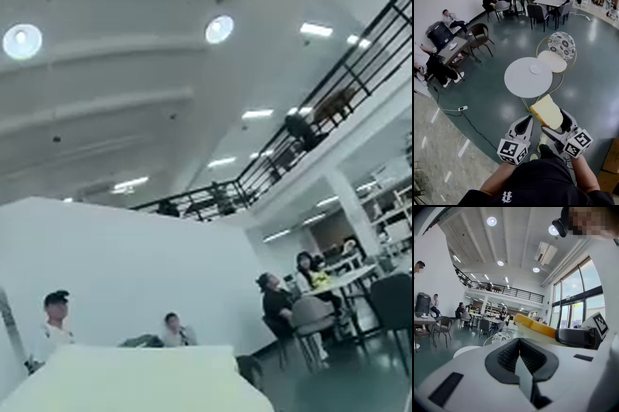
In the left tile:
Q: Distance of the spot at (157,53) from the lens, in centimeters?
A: around 604.6 cm
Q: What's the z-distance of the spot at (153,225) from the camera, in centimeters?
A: around 439.5 cm
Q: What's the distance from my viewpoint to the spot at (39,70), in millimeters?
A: around 4718 mm
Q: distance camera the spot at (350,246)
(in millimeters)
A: around 9121 mm
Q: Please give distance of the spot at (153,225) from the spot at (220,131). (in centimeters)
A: around 449.6 cm
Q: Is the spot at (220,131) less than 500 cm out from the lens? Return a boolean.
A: false
